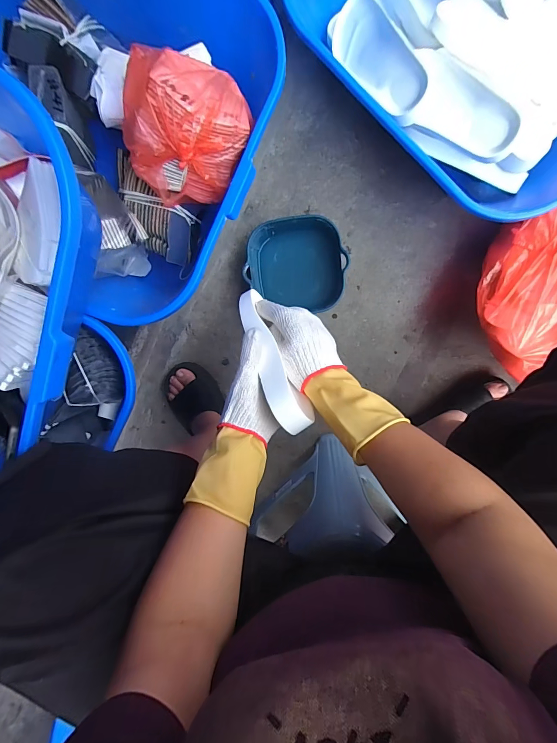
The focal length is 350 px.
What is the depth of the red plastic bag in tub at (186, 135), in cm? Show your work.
Edges: (172, 49), (172, 206)
Physical span ≈ 22.8 cm
Apparent span = 206 − 49 = 157 px
Depth = focal length × physical span ÷ apparent span = 350 × 22.8 ÷ 157 = 50.8 cm
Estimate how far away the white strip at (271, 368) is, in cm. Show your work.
Edges: (240, 296), (302, 431)
Physical span ≈ 20.8 cm
Apparent span = √((302 − 240)² + (431 − 296)²) = 149 px
Depth = focal length × physical span ÷ apparent span = 350 × 20.8 ÷ 149 = 48.9 cm
